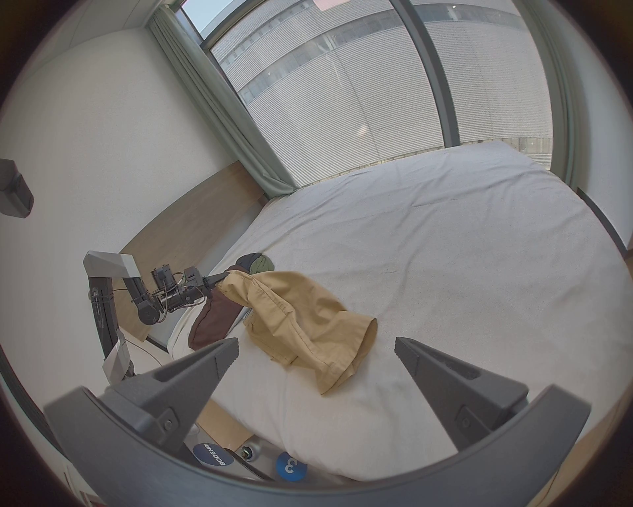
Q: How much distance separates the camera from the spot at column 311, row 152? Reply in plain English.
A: Seen from the camera, the spot at column 311, row 152 lies at a depth of 1.296 meters.
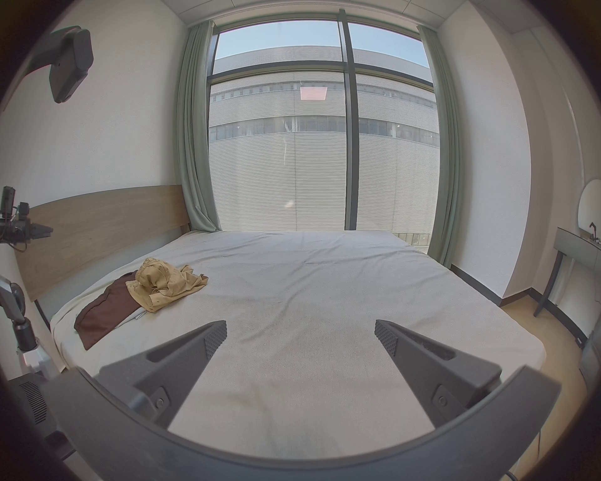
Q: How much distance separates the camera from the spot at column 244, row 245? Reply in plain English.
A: Seen from the camera, the spot at column 244, row 245 lies at a depth of 1.085 meters.
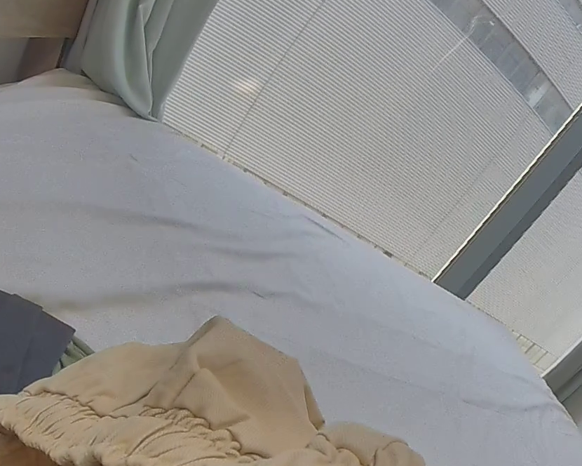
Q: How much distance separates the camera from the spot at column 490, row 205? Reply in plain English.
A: Seen from the camera, the spot at column 490, row 205 lies at a depth of 1.386 meters.
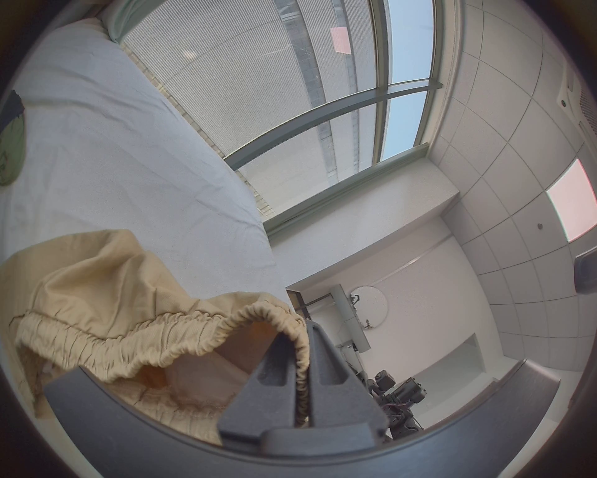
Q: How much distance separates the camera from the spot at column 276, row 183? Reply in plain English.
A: Seen from the camera, the spot at column 276, row 183 lies at a depth of 1.736 meters.
